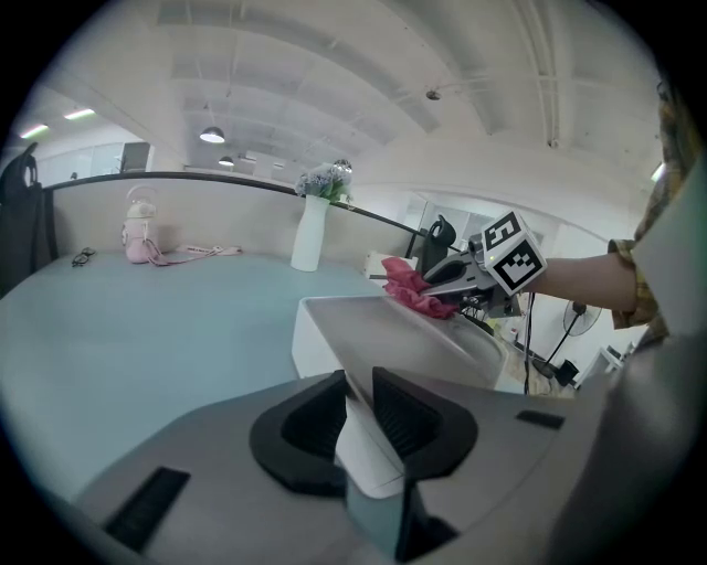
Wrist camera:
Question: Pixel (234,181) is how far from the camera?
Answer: 16.9 inches.

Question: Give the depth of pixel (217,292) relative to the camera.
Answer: 11.1 inches.

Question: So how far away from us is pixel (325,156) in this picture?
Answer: 165.2 inches.

